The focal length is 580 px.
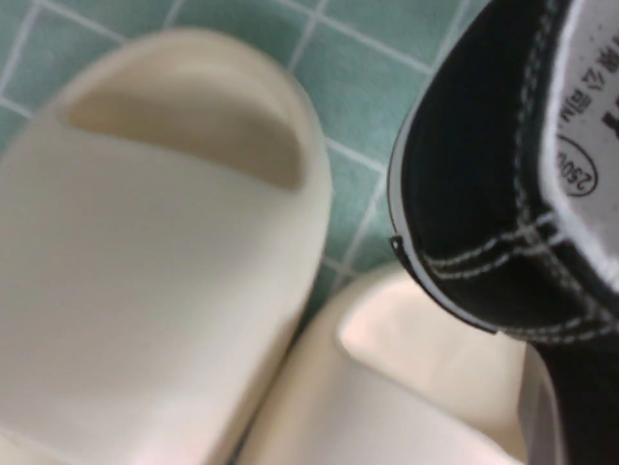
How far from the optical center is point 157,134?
0.659 feet

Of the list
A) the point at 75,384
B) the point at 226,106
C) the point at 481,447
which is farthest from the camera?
the point at 226,106

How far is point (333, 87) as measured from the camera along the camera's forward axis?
217 millimetres

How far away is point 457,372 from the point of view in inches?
8.01

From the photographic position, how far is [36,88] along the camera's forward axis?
0.218m

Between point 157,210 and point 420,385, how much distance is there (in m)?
0.108

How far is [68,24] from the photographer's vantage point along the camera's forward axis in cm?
21.8

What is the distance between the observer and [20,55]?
0.219 meters

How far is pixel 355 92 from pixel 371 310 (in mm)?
81

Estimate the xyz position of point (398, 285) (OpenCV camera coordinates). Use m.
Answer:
(0.030, 0.018, 0.197)

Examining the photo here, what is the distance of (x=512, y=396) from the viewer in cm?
20.1

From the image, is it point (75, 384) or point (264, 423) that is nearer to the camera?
point (75, 384)

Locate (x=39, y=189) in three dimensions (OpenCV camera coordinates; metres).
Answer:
(-0.077, -0.012, 0.169)

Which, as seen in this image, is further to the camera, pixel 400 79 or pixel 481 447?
pixel 400 79

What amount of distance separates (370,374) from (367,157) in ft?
0.273

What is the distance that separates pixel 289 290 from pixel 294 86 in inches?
2.72

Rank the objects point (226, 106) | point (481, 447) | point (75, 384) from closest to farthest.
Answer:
point (75, 384)
point (481, 447)
point (226, 106)

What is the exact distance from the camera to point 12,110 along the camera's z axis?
0.219m

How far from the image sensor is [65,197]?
16.7cm

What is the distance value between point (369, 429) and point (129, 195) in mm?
95

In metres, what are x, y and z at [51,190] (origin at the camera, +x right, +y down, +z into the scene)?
(-0.073, -0.012, 0.169)

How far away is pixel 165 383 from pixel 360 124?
0.117m

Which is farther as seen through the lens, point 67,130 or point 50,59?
point 50,59
